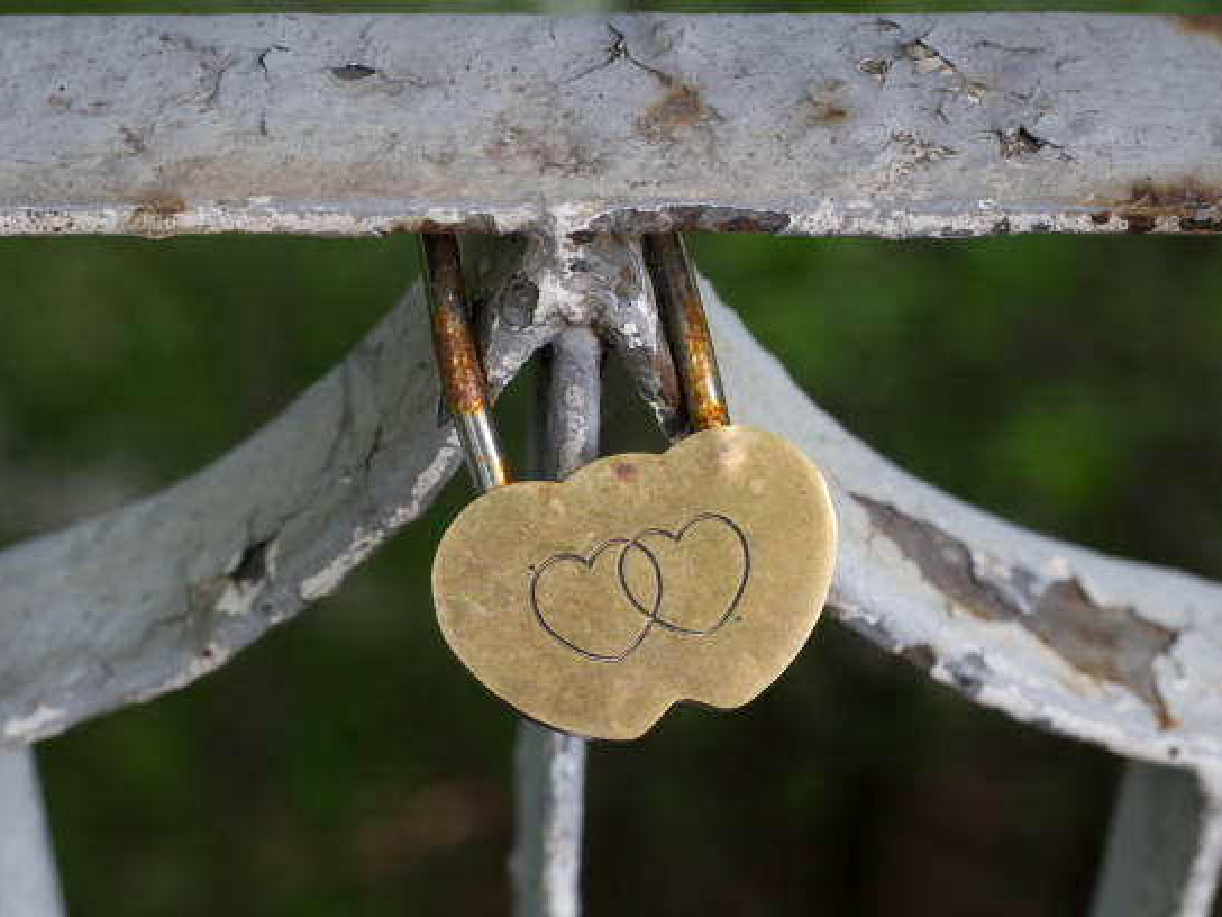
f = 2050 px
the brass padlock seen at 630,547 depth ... 373 millimeters
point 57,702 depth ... 439 millimeters
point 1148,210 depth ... 350 millimeters
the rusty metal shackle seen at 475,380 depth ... 363 millimeters
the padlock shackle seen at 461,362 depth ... 362 millimeters
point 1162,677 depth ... 443 millimeters
